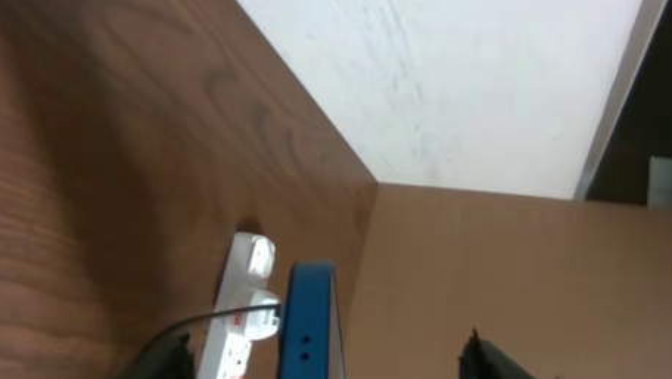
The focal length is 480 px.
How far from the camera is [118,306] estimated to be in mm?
382

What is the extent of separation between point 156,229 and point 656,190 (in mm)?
767

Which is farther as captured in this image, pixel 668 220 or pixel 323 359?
pixel 668 220

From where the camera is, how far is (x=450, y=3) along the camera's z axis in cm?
42.0

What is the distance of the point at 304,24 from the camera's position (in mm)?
498

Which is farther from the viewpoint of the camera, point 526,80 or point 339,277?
point 339,277

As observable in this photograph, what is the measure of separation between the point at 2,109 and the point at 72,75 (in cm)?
5.4

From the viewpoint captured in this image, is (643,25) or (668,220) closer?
(643,25)

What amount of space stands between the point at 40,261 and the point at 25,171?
0.200 feet

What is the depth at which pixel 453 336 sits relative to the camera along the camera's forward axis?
2.644 ft

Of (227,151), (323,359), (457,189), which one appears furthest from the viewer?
(457,189)

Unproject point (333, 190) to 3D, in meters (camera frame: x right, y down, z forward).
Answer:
(-0.004, 0.003, 0.772)

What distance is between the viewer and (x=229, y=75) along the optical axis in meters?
0.48

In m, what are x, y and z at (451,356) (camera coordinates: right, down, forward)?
(0.192, 0.278, 0.796)

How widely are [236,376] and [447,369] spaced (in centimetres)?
41.6

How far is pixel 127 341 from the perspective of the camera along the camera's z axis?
394 mm

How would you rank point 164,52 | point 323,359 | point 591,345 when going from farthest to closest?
point 591,345, point 164,52, point 323,359

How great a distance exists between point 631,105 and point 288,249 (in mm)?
491

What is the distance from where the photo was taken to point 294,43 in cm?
54.1

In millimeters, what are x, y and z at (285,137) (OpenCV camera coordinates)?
(-64, -65, 606)

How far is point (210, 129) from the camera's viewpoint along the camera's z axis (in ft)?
1.52

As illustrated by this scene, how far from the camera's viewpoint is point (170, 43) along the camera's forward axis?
1.315ft

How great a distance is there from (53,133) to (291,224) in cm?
36.8
